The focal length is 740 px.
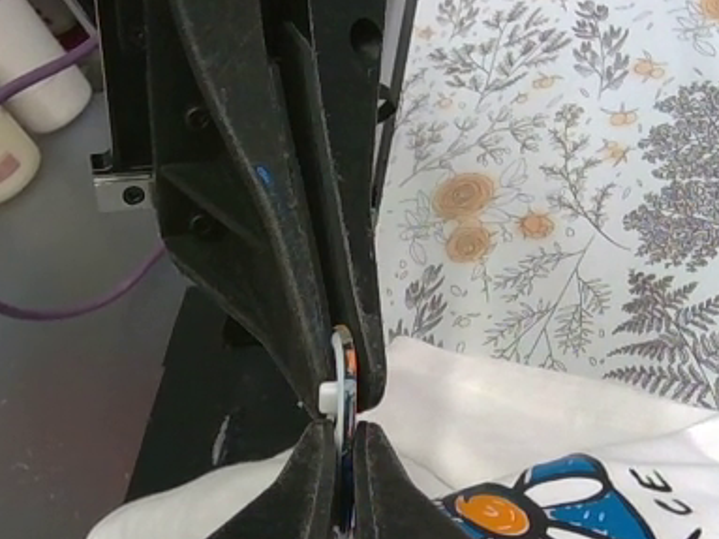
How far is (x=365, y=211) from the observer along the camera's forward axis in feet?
0.529

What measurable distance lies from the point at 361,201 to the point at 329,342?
0.032m

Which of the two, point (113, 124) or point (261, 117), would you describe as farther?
point (113, 124)

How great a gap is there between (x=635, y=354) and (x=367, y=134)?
23.5 cm

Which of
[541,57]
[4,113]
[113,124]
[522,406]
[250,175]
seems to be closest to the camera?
[250,175]

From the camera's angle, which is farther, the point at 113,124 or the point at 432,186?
the point at 432,186

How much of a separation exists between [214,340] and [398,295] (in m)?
0.121

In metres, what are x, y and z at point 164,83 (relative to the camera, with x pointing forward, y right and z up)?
(0.178, -0.046, 0.043)

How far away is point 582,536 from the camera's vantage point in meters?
0.156

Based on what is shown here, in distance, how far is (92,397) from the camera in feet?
1.537

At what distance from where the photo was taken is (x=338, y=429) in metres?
0.142

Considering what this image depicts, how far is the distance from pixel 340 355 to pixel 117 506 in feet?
1.012

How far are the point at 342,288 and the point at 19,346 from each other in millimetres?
449

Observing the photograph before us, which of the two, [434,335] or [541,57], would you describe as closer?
[434,335]

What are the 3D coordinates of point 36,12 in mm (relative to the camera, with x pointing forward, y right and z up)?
(704, -299, 237)

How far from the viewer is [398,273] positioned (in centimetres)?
43.9

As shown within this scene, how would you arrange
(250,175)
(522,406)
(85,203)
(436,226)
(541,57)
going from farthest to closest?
(85,203) → (541,57) → (436,226) → (522,406) → (250,175)

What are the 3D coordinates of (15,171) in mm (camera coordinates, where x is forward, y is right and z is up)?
(669, -308, 87)

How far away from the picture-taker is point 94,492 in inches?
16.36

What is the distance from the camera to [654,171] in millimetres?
419

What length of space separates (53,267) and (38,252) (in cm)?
3.3

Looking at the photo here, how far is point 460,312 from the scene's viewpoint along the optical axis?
0.402m

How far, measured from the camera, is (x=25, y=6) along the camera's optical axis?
67.8 centimetres
